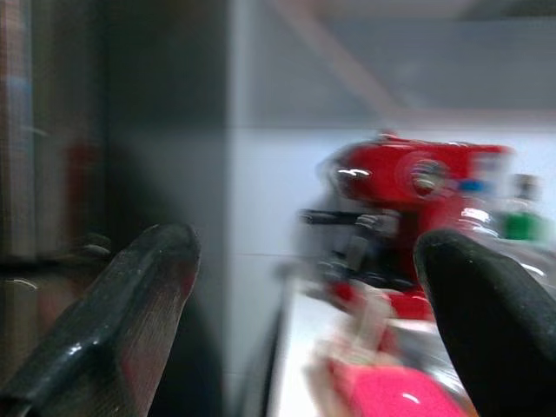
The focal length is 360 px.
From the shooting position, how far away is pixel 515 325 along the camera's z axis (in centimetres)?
6.2

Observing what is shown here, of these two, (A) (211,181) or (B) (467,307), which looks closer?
(B) (467,307)

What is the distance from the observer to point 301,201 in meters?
0.837

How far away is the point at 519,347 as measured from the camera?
0.061 m

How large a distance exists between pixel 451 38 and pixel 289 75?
15.81 inches

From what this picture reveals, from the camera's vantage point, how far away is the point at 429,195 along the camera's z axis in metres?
0.560

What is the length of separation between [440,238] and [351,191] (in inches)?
22.72

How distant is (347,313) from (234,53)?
65.7 centimetres

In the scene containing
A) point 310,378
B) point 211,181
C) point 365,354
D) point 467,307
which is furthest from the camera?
point 211,181

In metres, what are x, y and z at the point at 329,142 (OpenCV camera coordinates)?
(0.121, -0.158, 0.844)

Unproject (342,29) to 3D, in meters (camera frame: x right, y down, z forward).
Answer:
(0.154, -0.432, 0.847)

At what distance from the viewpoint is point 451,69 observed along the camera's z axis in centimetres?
84.9

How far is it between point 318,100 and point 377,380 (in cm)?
71.1

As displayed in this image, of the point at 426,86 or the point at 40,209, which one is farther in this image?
the point at 426,86

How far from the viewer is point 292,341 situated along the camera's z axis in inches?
17.61

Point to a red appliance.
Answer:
[409,213]

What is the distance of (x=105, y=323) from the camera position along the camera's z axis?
0.058m

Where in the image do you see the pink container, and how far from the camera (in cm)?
(392, 391), 23.5 cm

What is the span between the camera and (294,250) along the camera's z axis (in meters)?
0.836
